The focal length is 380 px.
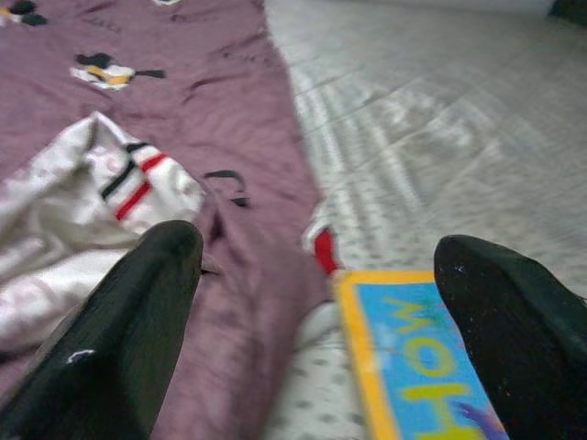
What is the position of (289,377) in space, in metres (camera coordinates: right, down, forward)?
(-0.003, 0.108, 0.251)

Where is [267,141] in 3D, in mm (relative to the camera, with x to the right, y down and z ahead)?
(-30, -85, 418)

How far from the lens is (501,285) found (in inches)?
2.87

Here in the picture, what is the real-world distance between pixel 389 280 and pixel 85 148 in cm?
25.1

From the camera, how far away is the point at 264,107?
1.614 feet

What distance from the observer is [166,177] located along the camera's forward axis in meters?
0.245

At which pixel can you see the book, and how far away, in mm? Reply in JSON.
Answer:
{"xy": [413, 358], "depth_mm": 261}

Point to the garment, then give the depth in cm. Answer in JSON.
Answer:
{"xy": [83, 210], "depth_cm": 25.2}

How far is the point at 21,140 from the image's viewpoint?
0.394 metres

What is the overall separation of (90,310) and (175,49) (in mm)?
688

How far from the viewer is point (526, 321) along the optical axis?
0.214 feet

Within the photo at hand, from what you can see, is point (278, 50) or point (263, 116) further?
point (278, 50)

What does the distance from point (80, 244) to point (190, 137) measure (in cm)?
21.3

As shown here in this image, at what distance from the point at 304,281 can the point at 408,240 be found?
0.464 ft

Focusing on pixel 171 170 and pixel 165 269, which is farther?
pixel 171 170

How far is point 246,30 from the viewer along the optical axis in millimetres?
754

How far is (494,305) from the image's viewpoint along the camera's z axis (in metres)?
0.075

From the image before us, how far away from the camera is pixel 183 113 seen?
48.0cm

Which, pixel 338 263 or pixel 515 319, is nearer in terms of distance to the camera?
pixel 515 319
